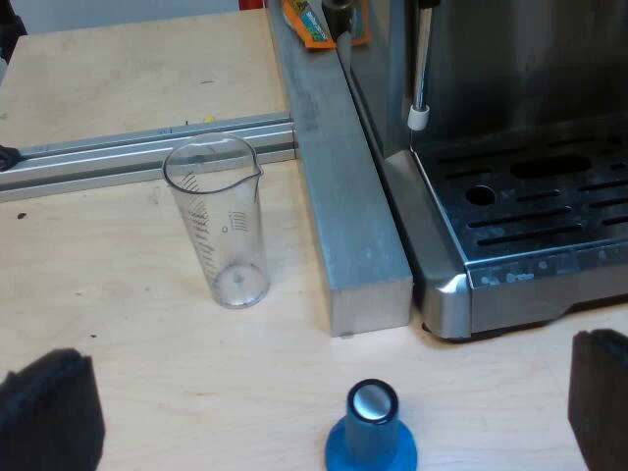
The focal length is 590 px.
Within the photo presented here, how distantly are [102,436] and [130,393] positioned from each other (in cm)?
26.5

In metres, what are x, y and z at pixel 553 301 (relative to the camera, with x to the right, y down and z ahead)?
(0.141, 0.031, 0.363)

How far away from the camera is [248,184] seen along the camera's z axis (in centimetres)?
32.8

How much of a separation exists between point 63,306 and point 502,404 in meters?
0.30

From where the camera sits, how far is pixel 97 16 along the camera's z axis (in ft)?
3.68

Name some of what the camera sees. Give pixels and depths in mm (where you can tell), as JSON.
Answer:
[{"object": "blue tamper", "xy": [371, 433], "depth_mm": 280}, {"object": "espresso machine", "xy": [510, 146], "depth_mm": 422}, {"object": "measuring glass", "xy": [221, 222]}, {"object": "wooden table", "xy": [117, 78], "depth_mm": 613}]

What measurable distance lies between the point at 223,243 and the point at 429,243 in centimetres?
12.7

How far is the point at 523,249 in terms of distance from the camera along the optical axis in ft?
1.17

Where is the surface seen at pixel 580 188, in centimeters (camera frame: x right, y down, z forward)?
(16.9, -4.0, 39.3)

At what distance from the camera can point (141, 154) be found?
49.1cm

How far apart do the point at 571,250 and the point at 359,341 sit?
0.14 meters

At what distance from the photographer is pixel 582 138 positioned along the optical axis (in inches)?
16.70

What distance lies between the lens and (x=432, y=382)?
1.195ft

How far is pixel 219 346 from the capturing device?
0.39 metres

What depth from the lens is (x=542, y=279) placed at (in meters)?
0.35

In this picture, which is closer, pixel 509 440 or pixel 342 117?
pixel 509 440

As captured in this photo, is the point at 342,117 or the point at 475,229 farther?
the point at 342,117

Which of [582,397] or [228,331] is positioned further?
[228,331]
